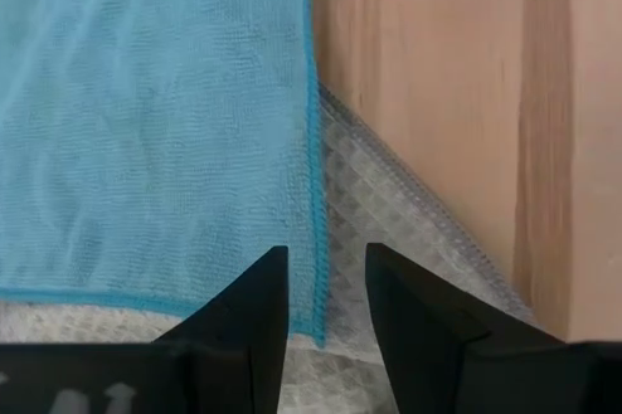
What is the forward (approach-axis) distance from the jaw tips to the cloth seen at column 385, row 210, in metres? 0.035 m.
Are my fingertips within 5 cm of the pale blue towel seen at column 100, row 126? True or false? False.
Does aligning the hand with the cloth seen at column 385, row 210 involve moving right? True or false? True.
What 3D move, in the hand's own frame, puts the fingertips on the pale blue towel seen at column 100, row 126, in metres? Left: 0.092 m, up: 0.021 m and forward: 0.080 m.
